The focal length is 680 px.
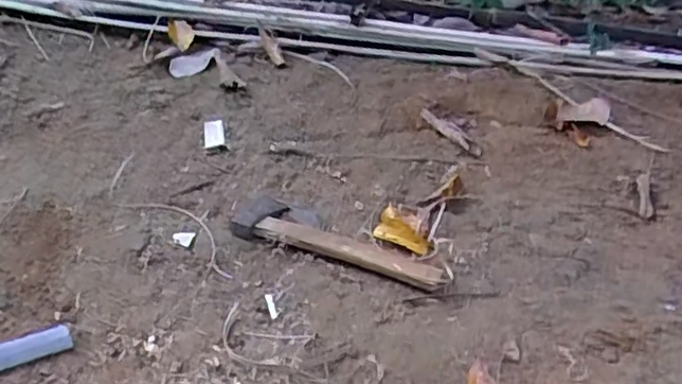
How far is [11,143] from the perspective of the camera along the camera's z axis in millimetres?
1016

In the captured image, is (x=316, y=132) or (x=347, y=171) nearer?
(x=347, y=171)

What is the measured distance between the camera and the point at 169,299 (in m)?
0.765

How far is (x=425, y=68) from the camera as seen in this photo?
1.250 m

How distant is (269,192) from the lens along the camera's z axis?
0.934m

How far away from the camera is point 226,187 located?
952mm

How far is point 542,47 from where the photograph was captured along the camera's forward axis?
1319 mm

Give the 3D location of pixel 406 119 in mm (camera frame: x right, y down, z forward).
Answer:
(107, -119, 1113)

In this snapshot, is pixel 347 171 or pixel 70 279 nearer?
pixel 70 279

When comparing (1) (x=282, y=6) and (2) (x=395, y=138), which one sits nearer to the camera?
(2) (x=395, y=138)

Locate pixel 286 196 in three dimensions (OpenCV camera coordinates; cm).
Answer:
(-7.5, 0.7, 93.2)

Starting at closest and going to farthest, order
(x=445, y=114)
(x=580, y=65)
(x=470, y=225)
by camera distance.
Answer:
(x=470, y=225), (x=445, y=114), (x=580, y=65)

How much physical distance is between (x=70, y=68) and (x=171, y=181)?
432mm

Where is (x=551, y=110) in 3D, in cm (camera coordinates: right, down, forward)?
(34.8, -13.4, 112.3)

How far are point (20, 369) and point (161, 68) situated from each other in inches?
27.16

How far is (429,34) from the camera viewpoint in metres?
1.407

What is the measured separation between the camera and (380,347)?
0.724 meters

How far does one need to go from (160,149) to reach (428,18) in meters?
0.708

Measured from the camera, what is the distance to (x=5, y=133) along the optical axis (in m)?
1.043

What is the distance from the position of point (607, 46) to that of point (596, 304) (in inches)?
28.91

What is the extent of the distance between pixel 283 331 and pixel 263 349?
0.117 ft

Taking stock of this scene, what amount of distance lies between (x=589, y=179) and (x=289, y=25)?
0.686 m

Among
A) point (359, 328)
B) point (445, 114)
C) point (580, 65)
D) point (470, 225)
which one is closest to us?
point (359, 328)
